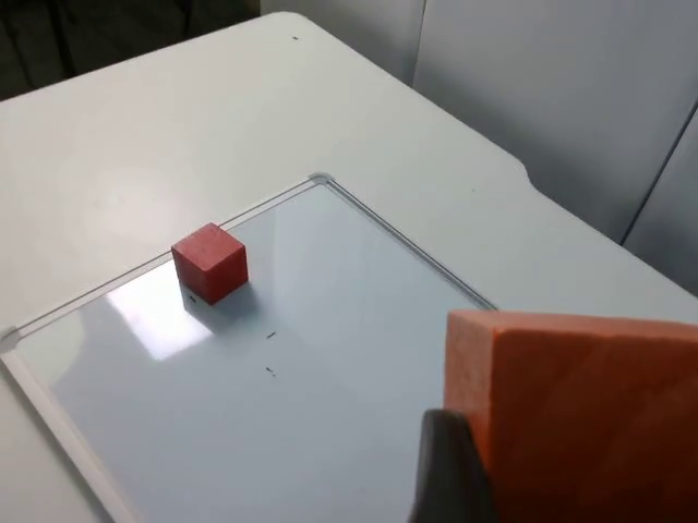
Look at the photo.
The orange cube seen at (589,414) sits 9.7 cm from the camera.
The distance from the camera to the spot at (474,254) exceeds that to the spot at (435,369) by 11.4 cm.
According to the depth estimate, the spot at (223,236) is 63.8 cm from the camera.
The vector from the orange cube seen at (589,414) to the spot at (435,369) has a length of 52.8 cm.
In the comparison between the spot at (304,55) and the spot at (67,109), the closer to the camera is the spot at (67,109).
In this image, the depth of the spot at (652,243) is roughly 81.0 cm.
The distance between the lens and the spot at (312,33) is 102.0 cm.
